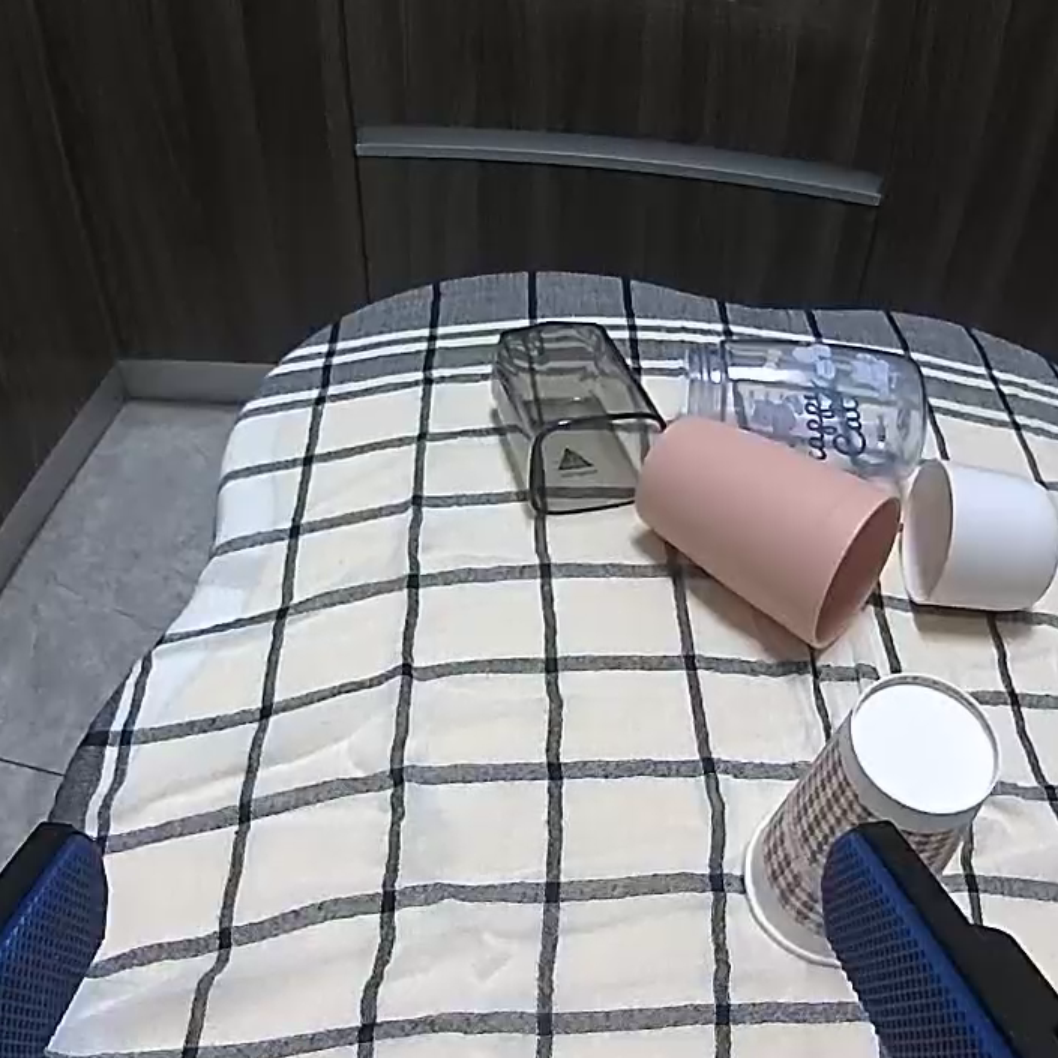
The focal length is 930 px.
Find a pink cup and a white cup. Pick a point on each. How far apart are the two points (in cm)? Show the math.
Pink cup: pixel (778, 522), depth ≈ 36.4 cm
White cup: pixel (979, 536), depth ≈ 36.1 cm
Gap across the image ≈ 9.8 cm
Depth gap = 36.4 - 36.1 = 0.3 cm
Total distance = sqrt(gap across the image^2 + depth gap^2) = sqrt(9.8^2 + 0.3^2) = 9.8 cm
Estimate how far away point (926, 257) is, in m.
0.93
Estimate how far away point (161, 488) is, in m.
1.20
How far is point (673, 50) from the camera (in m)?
0.83
